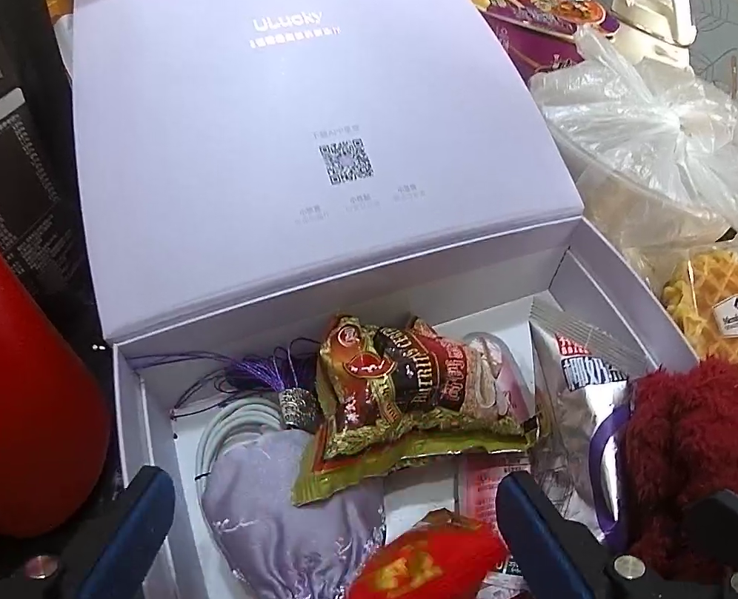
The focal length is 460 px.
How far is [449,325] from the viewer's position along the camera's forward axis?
226 millimetres

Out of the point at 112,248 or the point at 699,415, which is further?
the point at 112,248

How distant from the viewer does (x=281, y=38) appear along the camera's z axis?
19.1cm

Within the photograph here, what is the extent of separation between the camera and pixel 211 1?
191 millimetres

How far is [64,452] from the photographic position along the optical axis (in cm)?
14.4

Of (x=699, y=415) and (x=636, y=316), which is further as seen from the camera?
(x=636, y=316)

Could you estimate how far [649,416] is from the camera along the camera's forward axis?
12.0 centimetres

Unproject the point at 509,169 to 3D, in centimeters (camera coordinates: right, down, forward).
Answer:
(6.5, -6.1, 19.7)

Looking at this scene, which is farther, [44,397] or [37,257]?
[37,257]

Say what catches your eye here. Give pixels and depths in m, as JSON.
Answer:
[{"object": "lilac satin pouch", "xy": [288, 534], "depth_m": 0.114}, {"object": "silver sachet", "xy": [585, 380], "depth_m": 0.148}, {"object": "red candy packet", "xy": [422, 572], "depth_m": 0.110}, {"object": "white box", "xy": [155, 408], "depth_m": 0.172}]

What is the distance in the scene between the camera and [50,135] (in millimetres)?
168

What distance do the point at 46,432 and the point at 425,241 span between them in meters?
0.167

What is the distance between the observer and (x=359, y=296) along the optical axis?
0.186 meters

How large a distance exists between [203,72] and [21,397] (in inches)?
6.16

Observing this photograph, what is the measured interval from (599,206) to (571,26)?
8.15 inches

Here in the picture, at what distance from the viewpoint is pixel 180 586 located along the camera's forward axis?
120mm

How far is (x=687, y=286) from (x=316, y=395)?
0.197 meters

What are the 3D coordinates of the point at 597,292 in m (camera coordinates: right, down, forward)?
(0.114, -0.006, 0.207)
